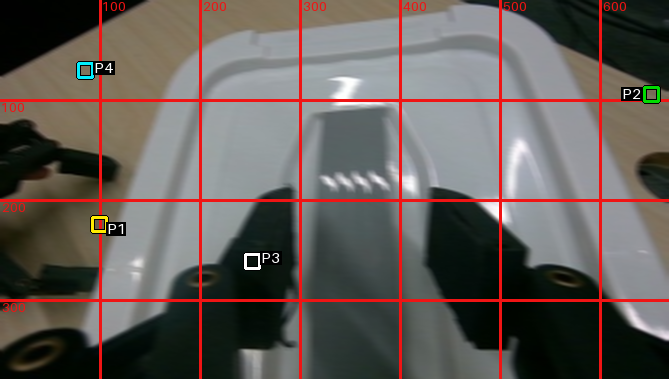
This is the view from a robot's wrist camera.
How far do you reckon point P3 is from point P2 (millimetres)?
389

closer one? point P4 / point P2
point P2

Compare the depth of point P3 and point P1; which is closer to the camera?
point P3

